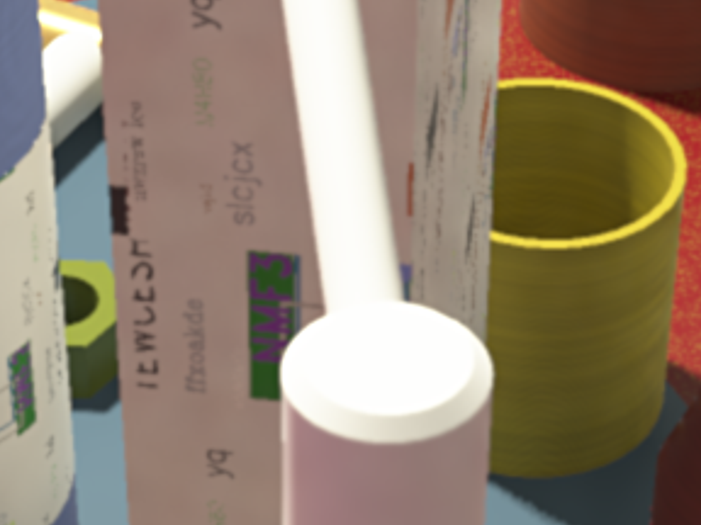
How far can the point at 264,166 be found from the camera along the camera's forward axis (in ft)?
1.53

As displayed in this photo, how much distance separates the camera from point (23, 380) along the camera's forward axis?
0.69m

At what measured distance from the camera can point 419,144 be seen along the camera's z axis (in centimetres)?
47.0

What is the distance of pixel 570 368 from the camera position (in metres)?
0.78
